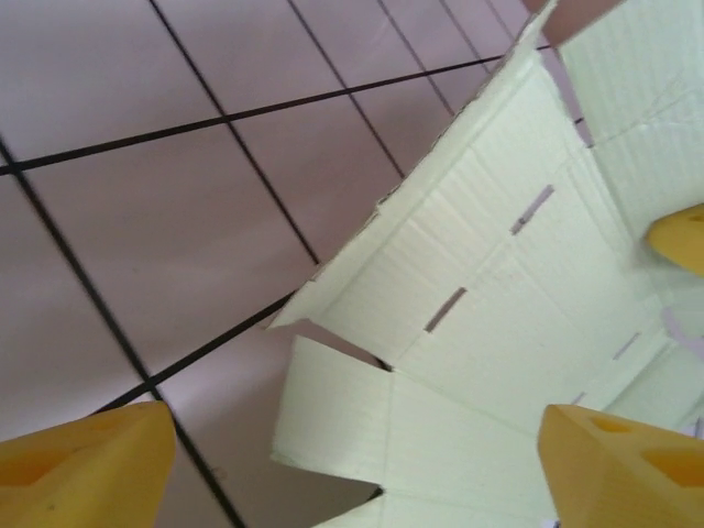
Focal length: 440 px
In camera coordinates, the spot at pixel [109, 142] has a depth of 19 cm.
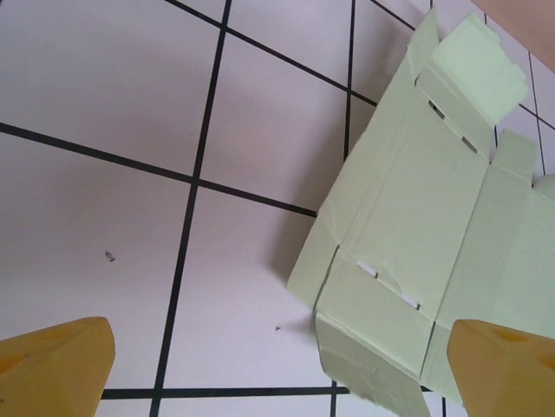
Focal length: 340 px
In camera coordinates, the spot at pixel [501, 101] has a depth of 32 cm.
